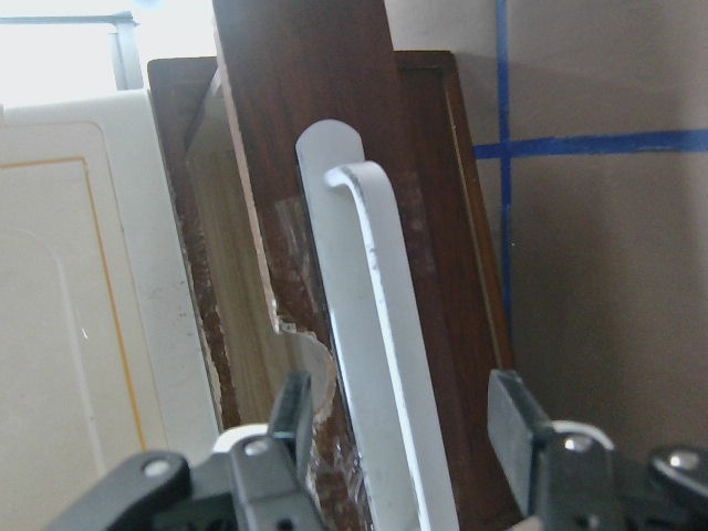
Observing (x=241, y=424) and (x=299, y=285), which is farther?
(x=241, y=424)

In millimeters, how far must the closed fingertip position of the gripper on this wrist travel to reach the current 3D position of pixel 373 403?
57

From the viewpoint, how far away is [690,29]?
0.221 metres

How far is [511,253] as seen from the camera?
0.352 meters

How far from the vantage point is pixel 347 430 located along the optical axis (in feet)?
0.702

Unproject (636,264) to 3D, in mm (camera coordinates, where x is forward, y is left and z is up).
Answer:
(270, -143, -1)

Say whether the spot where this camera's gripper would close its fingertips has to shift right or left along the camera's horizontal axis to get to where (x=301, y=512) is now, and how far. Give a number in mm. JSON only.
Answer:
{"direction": "left", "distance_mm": 21}

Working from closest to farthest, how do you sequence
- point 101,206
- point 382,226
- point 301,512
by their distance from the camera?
1. point 301,512
2. point 382,226
3. point 101,206

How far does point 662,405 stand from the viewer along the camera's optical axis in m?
0.274

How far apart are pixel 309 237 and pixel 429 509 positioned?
0.113 meters

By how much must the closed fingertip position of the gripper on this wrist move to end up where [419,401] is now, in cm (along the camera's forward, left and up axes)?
(3.0, -0.9, -1.2)

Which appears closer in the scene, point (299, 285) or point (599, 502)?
point (599, 502)

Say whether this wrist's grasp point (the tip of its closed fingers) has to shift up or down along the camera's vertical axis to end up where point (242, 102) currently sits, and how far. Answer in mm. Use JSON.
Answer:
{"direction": "up", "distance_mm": 102}

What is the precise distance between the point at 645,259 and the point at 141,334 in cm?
26.7

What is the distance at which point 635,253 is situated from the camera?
0.269 m

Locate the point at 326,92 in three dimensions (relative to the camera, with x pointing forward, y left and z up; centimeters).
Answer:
(21.7, 1.5, 7.2)

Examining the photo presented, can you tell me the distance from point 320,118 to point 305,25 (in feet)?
0.128

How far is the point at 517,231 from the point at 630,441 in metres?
0.142

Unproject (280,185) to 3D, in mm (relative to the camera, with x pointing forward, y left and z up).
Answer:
(207, 33, 31)

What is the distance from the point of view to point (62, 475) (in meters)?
0.261

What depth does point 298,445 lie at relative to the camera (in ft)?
0.405

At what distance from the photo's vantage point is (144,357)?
27.8cm

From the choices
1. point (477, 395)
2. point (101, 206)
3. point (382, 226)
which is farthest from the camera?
point (477, 395)

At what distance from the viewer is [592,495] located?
0.275 ft

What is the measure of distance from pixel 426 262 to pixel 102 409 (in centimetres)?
18.5

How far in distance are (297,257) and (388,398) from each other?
0.070 m
